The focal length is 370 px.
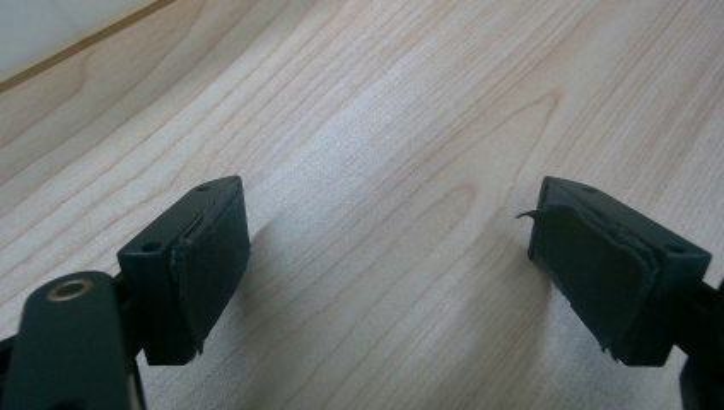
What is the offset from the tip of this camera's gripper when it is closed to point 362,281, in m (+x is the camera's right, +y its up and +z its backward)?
(-0.010, -0.018, 0.013)

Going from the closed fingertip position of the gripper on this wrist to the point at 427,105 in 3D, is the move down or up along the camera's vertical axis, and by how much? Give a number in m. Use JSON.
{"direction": "up", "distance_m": 0.035}

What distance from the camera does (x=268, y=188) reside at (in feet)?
0.360

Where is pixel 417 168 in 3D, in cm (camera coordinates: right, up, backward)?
(1.7, 1.1, -11.3)

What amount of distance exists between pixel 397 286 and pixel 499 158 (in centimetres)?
5.2

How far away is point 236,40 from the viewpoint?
135 millimetres

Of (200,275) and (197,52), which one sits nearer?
(200,275)

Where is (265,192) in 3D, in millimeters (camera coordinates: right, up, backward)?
(-29, 4, -109)

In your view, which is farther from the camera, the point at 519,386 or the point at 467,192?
the point at 467,192

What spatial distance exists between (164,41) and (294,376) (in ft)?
0.409

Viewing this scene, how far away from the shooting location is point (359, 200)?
108mm

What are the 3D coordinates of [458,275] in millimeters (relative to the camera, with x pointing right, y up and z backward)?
(26, -19, -99)

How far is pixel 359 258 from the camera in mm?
101

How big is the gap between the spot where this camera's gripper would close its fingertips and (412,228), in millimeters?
9

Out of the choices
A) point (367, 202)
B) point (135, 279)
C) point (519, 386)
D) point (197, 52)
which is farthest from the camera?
point (197, 52)

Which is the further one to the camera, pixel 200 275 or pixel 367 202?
pixel 367 202

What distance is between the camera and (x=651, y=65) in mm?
131

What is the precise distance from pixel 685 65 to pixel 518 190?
3.33 inches

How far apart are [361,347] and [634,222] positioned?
0.210 feet

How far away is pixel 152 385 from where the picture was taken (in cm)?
8.8

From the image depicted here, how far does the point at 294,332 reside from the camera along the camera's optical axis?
93 millimetres

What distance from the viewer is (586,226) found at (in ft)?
0.234

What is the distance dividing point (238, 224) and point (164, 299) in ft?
0.086

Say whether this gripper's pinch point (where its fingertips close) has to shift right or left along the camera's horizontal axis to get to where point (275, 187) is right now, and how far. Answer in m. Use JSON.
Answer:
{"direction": "left", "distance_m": 0.036}

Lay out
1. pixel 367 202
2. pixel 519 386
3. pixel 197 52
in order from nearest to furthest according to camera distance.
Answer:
pixel 519 386 → pixel 367 202 → pixel 197 52

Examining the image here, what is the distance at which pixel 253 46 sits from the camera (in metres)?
0.134

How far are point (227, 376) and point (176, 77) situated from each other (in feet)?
0.326
